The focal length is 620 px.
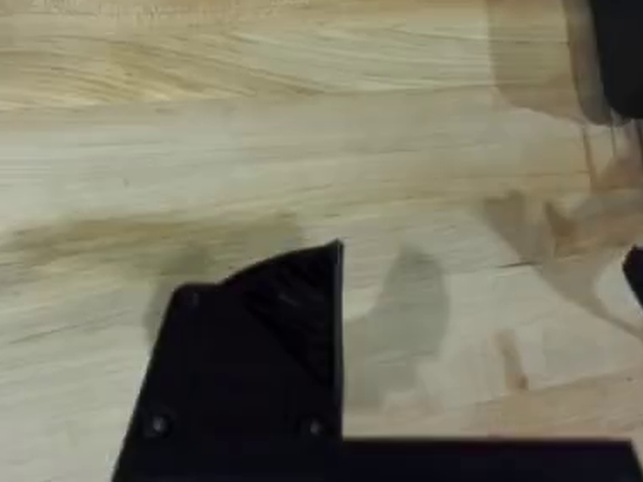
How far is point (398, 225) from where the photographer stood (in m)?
0.43

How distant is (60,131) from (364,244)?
0.20m

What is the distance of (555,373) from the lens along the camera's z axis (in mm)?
451

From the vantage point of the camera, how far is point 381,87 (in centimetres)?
44.3

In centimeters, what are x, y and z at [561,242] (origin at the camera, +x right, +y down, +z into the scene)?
(18.3, 0.1, 46.5)

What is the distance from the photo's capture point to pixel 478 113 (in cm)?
46.1

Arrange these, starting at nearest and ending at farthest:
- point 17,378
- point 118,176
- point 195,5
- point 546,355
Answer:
point 17,378 < point 118,176 < point 195,5 < point 546,355

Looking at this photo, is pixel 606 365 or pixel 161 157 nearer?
pixel 161 157

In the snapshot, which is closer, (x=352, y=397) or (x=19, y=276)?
(x=19, y=276)

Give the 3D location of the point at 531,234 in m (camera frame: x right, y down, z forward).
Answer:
(0.158, -0.005, 0.460)

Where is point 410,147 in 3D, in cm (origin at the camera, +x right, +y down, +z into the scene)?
(6.4, -6.8, 44.3)

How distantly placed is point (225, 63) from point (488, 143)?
200 mm

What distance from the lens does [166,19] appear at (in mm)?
411

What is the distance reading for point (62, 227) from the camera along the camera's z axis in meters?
0.38

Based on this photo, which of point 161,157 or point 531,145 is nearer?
point 161,157

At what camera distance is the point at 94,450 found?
1.206 feet

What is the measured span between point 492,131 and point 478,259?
9.9 centimetres

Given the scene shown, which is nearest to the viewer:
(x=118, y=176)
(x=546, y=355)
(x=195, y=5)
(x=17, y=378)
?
(x=17, y=378)

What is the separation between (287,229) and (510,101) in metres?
0.20

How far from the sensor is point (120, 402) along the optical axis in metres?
0.38

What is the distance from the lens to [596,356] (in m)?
0.46

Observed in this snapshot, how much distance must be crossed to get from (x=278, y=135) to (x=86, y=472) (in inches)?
9.30

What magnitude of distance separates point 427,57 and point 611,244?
204mm
